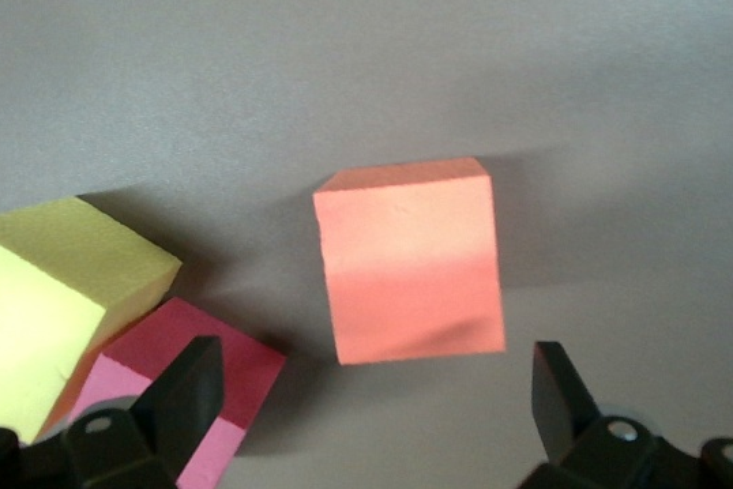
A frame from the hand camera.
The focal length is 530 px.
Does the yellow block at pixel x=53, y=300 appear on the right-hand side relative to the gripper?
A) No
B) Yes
A
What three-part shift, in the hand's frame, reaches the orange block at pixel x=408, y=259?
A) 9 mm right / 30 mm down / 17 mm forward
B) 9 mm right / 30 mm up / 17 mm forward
B
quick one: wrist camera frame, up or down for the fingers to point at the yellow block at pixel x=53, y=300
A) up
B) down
A
